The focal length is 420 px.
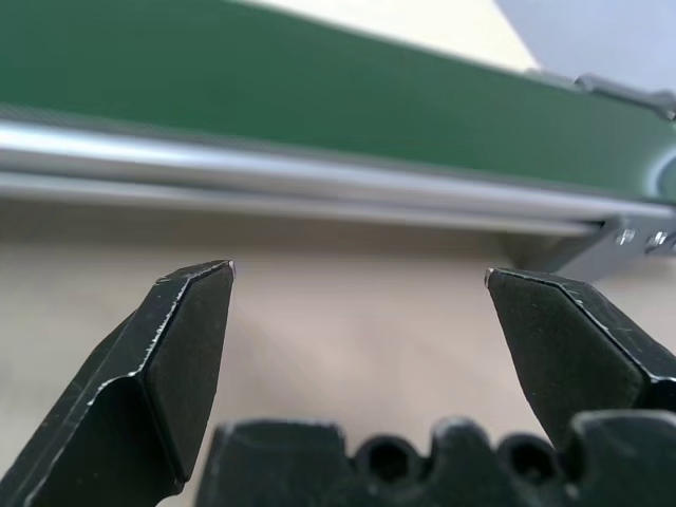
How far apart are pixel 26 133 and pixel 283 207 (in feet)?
0.240

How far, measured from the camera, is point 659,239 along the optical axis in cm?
21.4

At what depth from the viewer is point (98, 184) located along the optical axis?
0.121m

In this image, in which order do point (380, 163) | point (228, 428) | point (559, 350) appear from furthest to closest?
1. point (380, 163)
2. point (559, 350)
3. point (228, 428)

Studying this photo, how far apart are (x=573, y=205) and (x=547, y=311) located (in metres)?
0.130

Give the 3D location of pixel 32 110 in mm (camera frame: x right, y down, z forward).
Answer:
(-79, -38, 108)

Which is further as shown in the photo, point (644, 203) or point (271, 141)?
point (644, 203)

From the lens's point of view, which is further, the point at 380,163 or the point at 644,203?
the point at 644,203

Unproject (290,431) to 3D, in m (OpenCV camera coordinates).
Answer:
(-0.005, 0.022, 0.051)

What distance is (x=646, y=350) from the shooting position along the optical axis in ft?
0.203

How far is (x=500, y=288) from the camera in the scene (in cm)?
9.9

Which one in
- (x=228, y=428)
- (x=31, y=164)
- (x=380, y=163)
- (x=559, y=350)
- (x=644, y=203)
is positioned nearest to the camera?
(x=228, y=428)

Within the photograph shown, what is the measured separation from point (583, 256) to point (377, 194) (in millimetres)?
124

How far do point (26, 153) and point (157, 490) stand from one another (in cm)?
9.1

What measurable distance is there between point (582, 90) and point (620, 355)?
24.8 cm

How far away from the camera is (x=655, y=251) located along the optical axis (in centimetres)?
22.3

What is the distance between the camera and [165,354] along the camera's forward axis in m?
0.062

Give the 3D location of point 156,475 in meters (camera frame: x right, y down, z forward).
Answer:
(-0.028, 0.035, 0.064)

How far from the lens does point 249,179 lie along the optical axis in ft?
0.426

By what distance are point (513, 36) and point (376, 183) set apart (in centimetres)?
39.5

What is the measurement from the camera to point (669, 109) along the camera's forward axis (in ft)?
0.907

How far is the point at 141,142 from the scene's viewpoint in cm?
11.6
